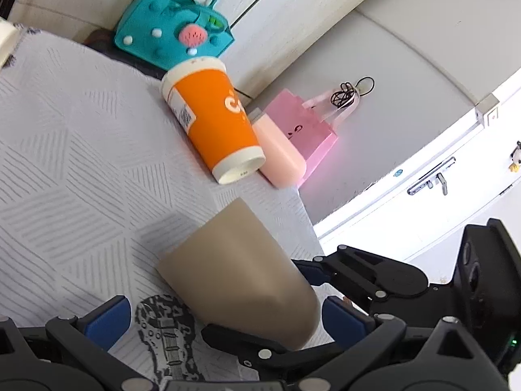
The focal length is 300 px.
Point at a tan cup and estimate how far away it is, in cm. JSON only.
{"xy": [240, 274], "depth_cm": 17.1}
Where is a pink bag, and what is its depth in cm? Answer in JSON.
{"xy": [305, 128], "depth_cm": 97.4}
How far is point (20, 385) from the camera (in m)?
0.050
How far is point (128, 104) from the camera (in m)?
0.296
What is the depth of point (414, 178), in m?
0.850
